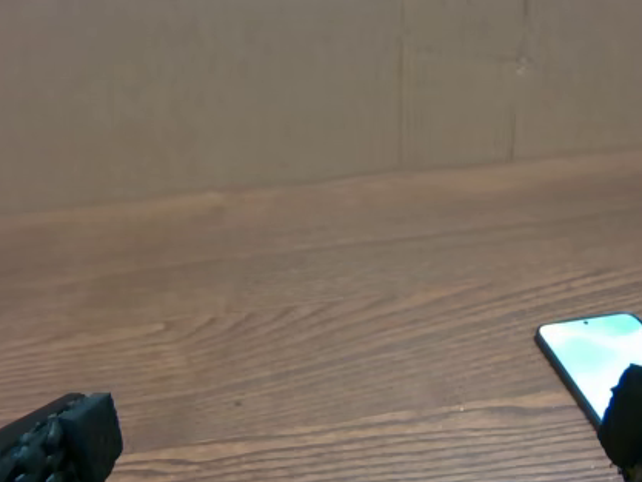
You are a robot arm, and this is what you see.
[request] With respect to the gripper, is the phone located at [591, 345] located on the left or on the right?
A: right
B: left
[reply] A
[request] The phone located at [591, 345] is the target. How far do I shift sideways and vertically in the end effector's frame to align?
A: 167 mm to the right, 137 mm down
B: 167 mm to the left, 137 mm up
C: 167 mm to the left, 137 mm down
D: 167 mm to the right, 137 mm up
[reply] A
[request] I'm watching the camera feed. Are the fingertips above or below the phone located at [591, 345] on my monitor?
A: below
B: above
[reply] A
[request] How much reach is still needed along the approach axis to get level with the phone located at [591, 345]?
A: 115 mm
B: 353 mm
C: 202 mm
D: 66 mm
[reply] C
